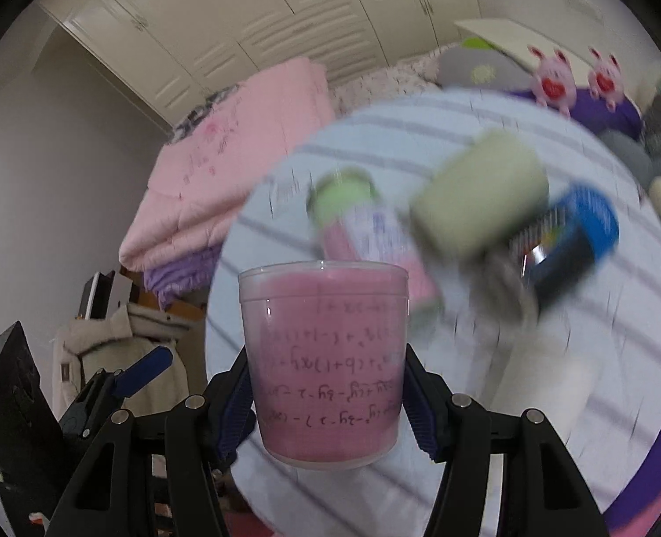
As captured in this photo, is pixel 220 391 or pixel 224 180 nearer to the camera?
pixel 220 391

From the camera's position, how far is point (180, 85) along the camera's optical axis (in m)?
1.337

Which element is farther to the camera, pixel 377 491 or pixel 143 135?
pixel 143 135

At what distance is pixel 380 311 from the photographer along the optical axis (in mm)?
83

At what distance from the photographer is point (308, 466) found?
75mm

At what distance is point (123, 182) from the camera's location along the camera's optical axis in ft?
6.802

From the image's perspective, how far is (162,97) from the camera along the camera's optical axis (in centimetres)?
136.3

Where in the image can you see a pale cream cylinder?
(480, 199)

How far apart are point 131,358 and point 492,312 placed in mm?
786

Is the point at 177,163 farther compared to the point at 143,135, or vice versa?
the point at 143,135

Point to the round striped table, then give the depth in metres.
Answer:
(433,485), 0.142 metres

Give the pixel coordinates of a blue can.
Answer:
(573,239)

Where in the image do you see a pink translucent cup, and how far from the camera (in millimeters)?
(326, 367), 77 millimeters

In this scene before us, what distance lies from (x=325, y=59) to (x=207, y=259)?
4.745 ft

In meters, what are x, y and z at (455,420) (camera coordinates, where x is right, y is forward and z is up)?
(0.038, 0.066, -0.046)

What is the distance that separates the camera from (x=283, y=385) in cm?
8.0

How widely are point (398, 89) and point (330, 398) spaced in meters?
1.303

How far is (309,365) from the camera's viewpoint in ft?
0.254

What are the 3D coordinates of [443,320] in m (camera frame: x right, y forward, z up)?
(0.089, 0.197, -0.040)

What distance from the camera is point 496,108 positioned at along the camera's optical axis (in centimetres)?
25.5
